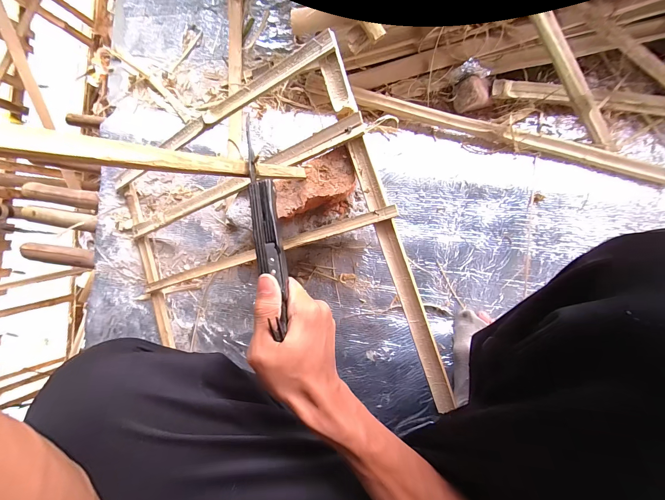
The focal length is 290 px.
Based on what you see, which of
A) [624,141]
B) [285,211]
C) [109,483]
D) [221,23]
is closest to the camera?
[109,483]

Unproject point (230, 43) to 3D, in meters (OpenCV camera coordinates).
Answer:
(-0.201, -0.406, 0.567)

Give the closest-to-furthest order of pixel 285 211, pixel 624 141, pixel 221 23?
pixel 285 211
pixel 624 141
pixel 221 23

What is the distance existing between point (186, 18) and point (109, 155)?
620 millimetres

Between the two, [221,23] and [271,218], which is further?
[221,23]

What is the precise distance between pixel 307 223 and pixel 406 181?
7.65 inches

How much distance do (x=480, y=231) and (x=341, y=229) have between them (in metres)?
0.257

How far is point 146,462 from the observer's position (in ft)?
0.729

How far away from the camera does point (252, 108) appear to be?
56.7cm

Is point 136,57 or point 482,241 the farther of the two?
point 136,57

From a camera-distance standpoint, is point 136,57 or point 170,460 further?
point 136,57

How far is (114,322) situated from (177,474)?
49.7 cm

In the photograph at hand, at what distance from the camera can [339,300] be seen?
52.3 centimetres

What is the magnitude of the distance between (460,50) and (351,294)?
449 mm

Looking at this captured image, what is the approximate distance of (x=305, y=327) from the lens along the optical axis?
0.255 m

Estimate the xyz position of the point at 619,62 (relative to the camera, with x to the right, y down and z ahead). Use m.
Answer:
(0.457, -0.299, 0.458)

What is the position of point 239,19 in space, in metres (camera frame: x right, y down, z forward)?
(-0.184, -0.454, 0.565)

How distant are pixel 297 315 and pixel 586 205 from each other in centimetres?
49.0

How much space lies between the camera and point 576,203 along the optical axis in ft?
1.489

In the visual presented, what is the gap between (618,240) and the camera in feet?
0.554

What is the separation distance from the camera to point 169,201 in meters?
0.587

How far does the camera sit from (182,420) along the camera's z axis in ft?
0.796

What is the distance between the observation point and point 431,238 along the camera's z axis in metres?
0.500
